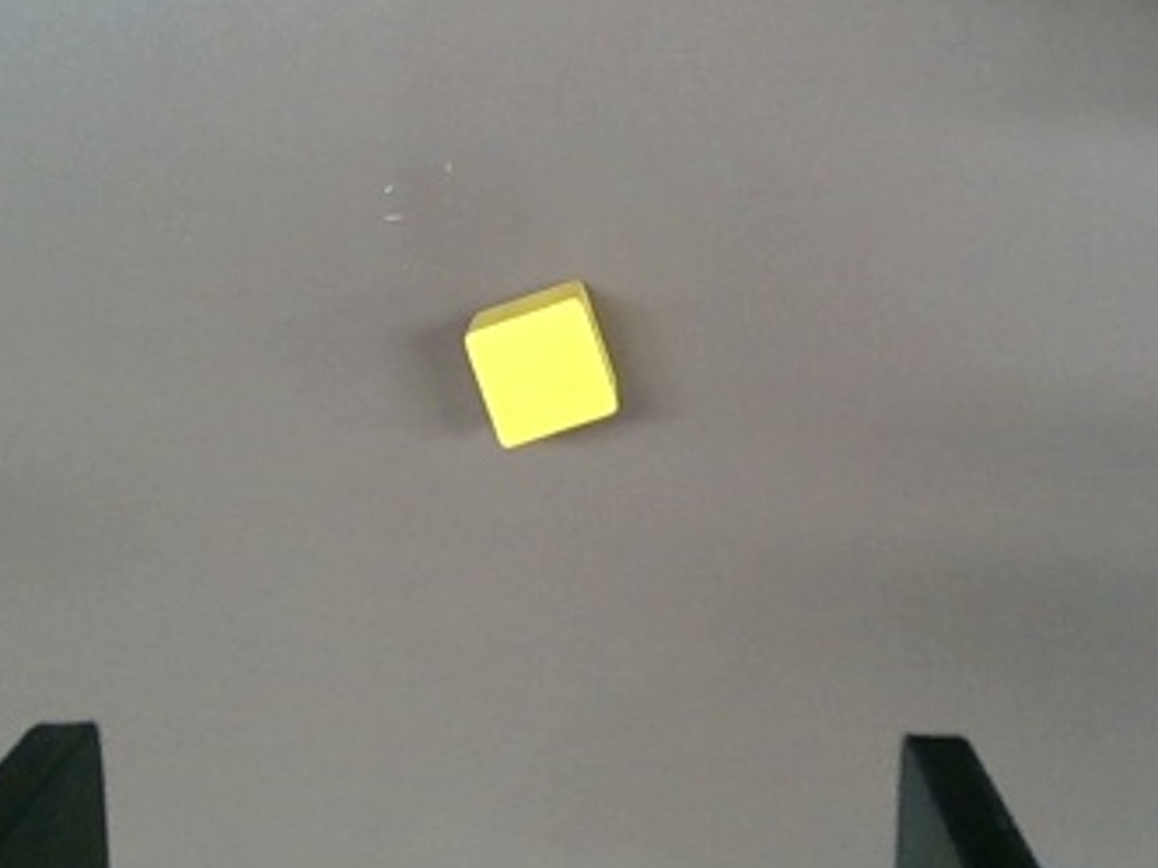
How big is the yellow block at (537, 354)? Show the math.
Actual size ≈ 5.5 cm
Endpoints: (519, 298), (562, 427)
Size in the image = sqrt((562 - 519)^2 + (427 - 298)^2) = 136 px
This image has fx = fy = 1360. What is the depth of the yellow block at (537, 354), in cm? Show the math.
Depth = focal length * actual size / size in the image = 1360 * 5.5 / 136 = 55.0 cm
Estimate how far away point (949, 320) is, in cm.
58.4
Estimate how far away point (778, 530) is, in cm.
59.8
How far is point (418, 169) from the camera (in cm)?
57.3
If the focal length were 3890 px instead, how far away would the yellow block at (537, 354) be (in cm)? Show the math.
Depth = focal length * actual size / size in the image = 3890 * 5.5 / 136 = 157.3 cm
